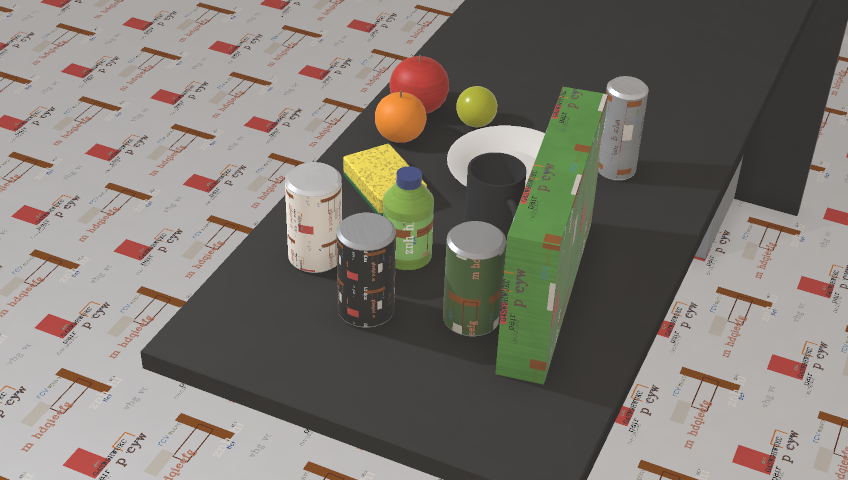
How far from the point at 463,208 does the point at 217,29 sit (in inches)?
89.13

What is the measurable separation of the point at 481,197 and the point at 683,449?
3.950 feet

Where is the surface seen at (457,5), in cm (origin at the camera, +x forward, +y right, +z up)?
(395.9, 9.9, 69.6)

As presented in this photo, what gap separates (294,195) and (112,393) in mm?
1286

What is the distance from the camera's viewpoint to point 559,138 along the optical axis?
1492 mm

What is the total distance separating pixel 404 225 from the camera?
5.152 ft

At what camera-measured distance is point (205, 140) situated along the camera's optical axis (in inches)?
132.90

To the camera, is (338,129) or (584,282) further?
(338,129)

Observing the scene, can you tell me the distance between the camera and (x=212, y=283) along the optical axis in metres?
1.584

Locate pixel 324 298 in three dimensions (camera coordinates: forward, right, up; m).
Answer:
(1.568, -0.117, -0.069)

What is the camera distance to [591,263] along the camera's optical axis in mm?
1633

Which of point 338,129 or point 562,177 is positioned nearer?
point 562,177

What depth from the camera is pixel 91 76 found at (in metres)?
3.596

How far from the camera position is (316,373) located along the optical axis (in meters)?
1.471

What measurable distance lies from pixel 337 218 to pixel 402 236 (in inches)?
3.16

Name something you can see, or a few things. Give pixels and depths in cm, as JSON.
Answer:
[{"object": "bottle", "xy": [410, 218], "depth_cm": 156.4}, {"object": "can", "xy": [366, 269], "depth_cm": 147.1}]

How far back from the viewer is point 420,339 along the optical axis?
59.76 inches

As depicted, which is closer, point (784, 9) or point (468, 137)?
point (468, 137)
